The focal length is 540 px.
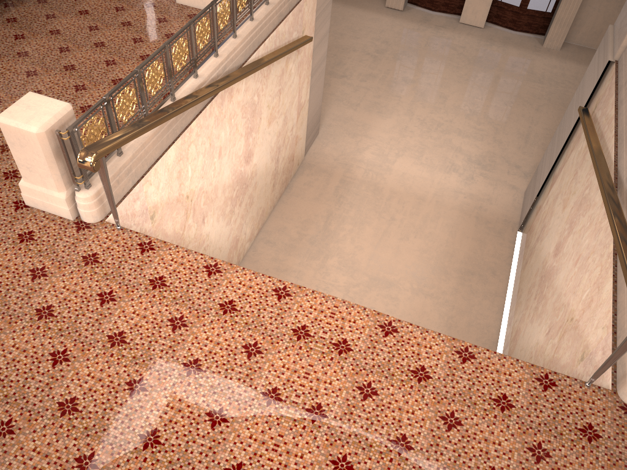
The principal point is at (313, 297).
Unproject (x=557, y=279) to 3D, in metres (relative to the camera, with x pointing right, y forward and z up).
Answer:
(2.69, 5.96, 0.19)

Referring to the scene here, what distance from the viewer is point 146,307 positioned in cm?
384

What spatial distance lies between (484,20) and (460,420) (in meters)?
12.7

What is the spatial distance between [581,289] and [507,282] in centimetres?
327

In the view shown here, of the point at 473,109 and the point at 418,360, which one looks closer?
the point at 418,360

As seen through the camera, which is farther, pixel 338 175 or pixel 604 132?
pixel 338 175

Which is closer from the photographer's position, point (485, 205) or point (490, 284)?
point (490, 284)

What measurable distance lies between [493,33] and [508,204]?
6.36 meters

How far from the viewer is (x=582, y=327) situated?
4.69 meters

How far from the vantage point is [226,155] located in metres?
6.26

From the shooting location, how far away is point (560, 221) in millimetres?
6694

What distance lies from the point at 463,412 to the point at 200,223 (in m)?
3.84

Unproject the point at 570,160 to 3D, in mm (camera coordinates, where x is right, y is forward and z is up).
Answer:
(3458, 7262, 1835)

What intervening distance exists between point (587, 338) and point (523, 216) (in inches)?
193

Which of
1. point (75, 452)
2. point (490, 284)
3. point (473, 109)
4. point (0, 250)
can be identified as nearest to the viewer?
point (75, 452)

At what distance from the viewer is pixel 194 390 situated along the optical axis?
3469mm

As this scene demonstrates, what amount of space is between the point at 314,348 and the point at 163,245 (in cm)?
148

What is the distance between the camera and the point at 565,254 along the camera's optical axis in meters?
5.97

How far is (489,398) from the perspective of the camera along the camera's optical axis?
3604 millimetres

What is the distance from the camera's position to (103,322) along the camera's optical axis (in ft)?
12.3

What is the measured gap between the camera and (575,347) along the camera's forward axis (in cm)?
470

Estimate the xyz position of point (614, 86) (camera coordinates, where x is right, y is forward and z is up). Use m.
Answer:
(3.51, 6.29, 2.45)

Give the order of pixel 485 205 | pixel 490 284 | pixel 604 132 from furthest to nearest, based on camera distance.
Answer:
pixel 485 205 → pixel 490 284 → pixel 604 132
